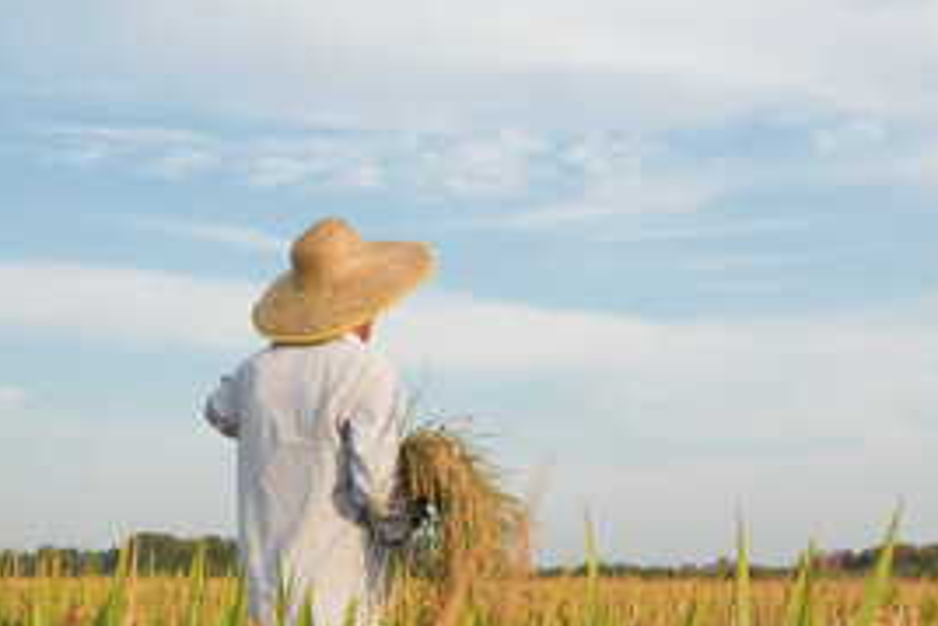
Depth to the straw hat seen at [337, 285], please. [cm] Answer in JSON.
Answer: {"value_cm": 477.4}
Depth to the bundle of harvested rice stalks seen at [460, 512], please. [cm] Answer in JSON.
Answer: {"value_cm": 384.5}
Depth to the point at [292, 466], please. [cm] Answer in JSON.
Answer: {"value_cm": 435.4}
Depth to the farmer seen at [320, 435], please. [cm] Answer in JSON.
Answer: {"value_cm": 428.7}
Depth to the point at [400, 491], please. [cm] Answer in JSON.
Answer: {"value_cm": 416.1}
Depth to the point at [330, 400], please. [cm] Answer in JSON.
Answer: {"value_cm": 425.5}
